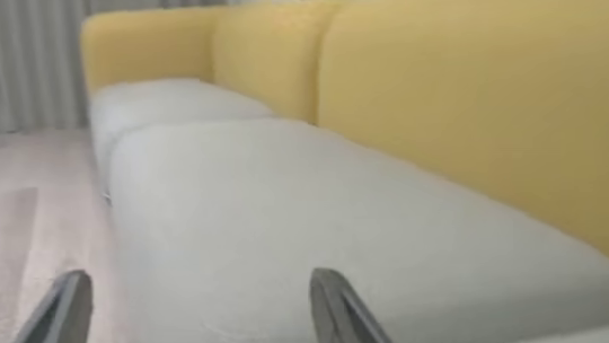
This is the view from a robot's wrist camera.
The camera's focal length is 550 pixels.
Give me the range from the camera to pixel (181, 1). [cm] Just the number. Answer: 358.9
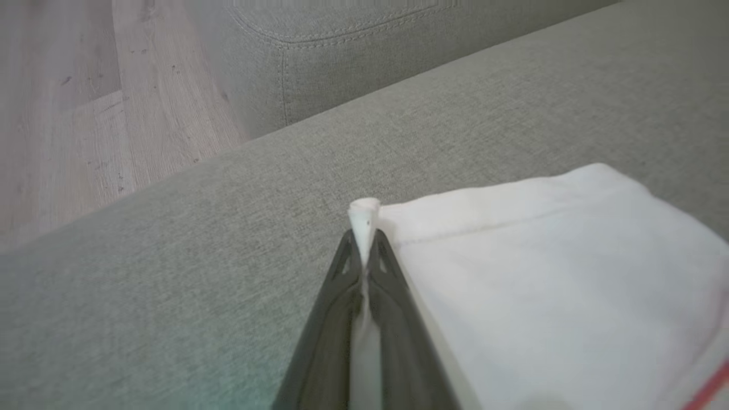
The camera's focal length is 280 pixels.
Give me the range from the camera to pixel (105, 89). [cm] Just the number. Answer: 70.5
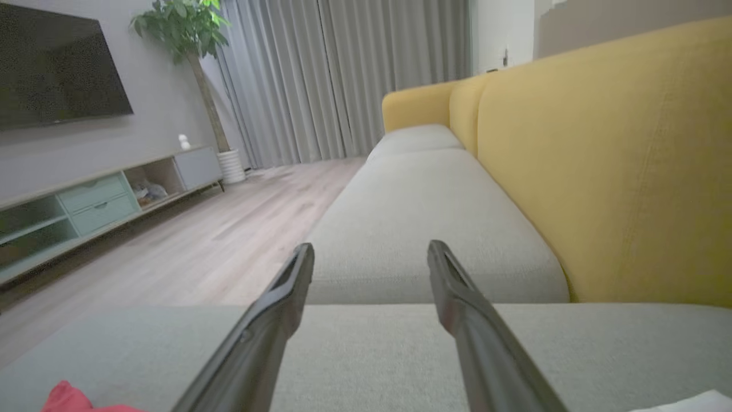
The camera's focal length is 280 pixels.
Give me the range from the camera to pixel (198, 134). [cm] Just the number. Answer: 304.2
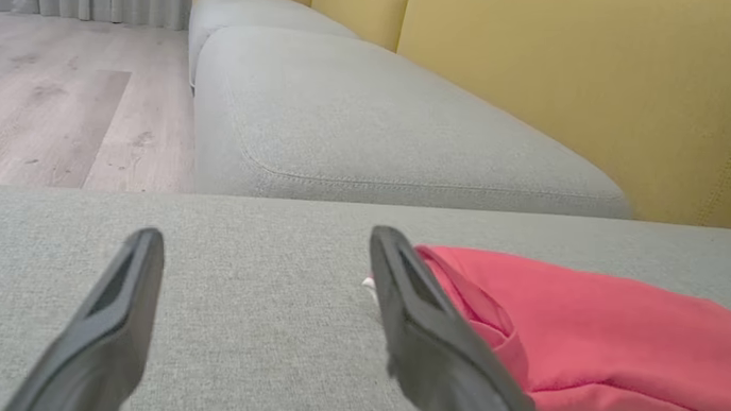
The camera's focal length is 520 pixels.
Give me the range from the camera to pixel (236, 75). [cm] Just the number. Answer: 94.6
